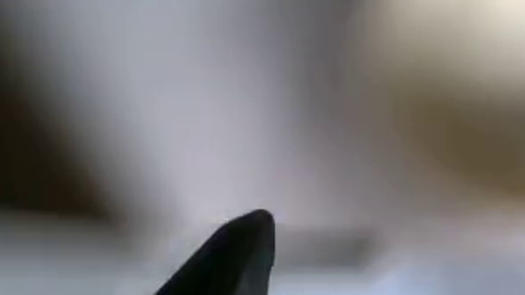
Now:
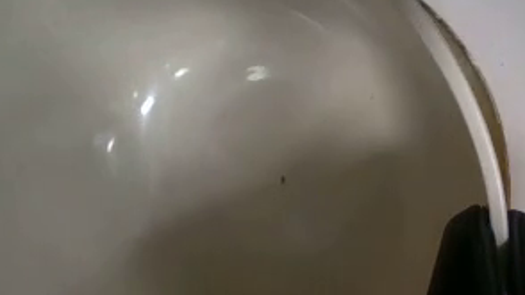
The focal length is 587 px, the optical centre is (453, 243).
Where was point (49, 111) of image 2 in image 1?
out of view
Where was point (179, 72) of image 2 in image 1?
out of view
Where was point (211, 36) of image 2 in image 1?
out of view
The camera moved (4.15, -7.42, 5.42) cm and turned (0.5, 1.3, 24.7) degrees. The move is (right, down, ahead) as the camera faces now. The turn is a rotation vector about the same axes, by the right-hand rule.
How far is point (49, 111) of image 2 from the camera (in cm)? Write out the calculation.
Match in image 1: out of view, so can't triangulate
Depth: about 16.2 cm
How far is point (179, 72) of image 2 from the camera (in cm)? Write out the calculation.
Match in image 1: out of view, so can't triangulate
Depth: about 17.1 cm
